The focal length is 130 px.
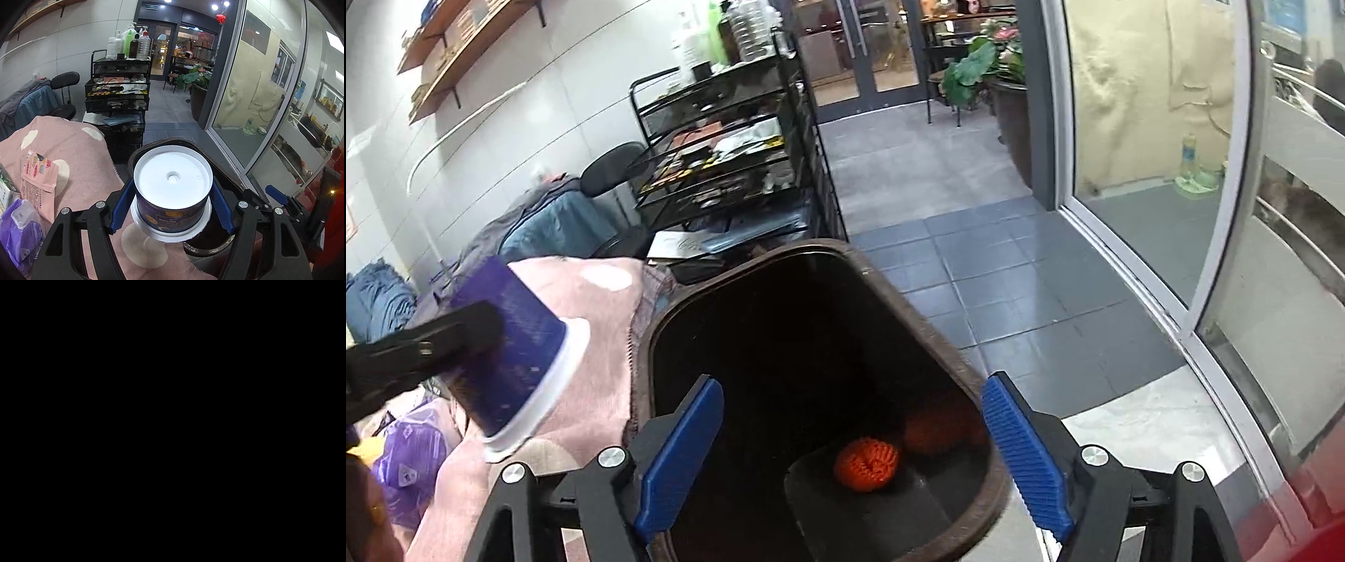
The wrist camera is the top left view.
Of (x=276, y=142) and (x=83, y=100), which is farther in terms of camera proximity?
(x=83, y=100)

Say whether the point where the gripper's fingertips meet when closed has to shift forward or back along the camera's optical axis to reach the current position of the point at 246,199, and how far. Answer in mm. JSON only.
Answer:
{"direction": "forward", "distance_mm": 27}

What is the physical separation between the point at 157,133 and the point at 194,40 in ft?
12.426

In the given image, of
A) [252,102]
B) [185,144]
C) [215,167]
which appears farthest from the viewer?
[252,102]

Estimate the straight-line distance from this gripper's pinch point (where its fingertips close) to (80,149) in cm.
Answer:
20.2

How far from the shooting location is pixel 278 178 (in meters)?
0.813

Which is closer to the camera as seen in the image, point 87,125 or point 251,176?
point 87,125

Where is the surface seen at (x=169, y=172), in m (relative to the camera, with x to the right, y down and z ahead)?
(-0.002, 0.022, 0.104)

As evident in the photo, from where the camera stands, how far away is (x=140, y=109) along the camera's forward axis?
640 mm

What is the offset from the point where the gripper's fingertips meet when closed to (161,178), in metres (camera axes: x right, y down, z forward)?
(-0.008, -0.009, -0.031)

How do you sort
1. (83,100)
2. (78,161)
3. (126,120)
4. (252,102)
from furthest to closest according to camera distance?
1. (252,102)
2. (83,100)
3. (126,120)
4. (78,161)

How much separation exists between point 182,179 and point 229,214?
45 mm

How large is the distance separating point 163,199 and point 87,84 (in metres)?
0.669

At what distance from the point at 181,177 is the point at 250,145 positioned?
1801mm

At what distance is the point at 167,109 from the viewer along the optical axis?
2338 millimetres

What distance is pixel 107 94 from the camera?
54.1 cm

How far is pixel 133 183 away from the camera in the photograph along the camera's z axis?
103 mm

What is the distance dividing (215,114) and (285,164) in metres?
1.019

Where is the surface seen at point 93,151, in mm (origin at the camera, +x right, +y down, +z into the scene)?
(-164, 15, 239)

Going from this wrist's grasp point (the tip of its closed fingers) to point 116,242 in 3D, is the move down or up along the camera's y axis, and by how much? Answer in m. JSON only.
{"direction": "down", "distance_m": 0.078}

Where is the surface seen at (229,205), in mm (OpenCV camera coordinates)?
(37, 40, 74)

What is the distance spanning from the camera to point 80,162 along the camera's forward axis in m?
0.191

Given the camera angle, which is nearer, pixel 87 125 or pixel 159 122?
pixel 87 125

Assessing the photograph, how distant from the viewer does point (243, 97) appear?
1517mm

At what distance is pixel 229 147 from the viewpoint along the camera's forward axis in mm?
1421

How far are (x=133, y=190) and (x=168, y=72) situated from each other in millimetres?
4215

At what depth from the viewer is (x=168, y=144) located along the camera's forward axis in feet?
1.245
